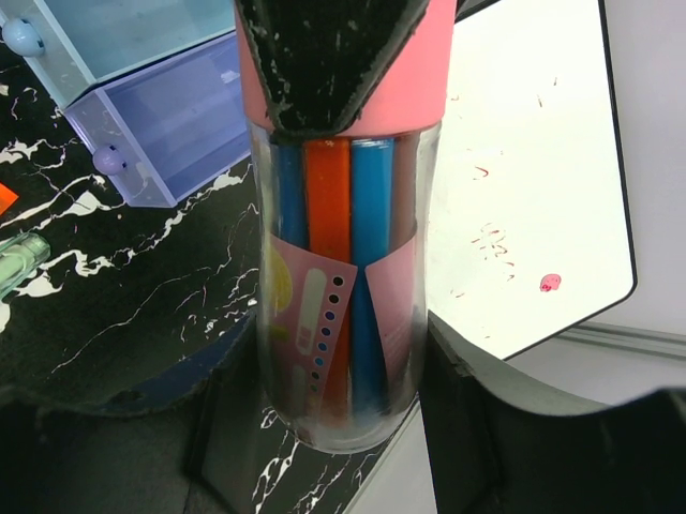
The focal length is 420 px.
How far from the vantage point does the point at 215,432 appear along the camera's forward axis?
0.08 metres

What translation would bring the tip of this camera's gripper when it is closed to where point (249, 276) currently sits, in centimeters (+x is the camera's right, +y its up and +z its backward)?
(-8.7, 0.6, -23.3)

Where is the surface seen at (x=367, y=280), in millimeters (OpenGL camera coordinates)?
(4, -4, -92)

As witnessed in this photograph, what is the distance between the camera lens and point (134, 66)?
0.795 ft

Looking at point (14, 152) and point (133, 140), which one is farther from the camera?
point (14, 152)

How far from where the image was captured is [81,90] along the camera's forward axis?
0.23m

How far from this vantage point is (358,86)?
6.3 centimetres

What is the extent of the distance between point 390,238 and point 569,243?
487 millimetres

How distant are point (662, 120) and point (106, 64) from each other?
51.7cm

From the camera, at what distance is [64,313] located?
0.933 ft

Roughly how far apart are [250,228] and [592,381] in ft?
1.69

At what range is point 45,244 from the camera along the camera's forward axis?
0.27 meters

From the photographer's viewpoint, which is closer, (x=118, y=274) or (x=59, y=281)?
(x=59, y=281)

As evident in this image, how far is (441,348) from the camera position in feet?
0.35

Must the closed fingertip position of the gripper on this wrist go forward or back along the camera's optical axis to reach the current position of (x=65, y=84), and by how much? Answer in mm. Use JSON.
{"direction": "forward", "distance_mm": 96}

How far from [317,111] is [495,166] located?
1.352 ft

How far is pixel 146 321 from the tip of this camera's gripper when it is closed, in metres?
0.23

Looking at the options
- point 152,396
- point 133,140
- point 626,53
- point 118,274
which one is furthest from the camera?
point 626,53

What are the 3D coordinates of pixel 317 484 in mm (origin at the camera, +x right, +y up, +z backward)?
(-32, -243, -454)

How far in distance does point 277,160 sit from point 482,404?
0.06 meters

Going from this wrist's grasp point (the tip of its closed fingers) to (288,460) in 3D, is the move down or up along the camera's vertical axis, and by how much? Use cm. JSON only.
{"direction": "down", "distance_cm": 18.4}

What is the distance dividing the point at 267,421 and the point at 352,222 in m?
0.37

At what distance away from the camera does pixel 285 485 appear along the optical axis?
42.4cm

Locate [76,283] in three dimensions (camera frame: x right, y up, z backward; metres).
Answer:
(-0.188, -0.015, -0.288)

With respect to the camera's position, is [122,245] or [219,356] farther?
[122,245]

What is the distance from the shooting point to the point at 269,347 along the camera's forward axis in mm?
109

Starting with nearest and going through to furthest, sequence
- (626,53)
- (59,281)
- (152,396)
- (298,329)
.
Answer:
1. (152,396)
2. (298,329)
3. (59,281)
4. (626,53)
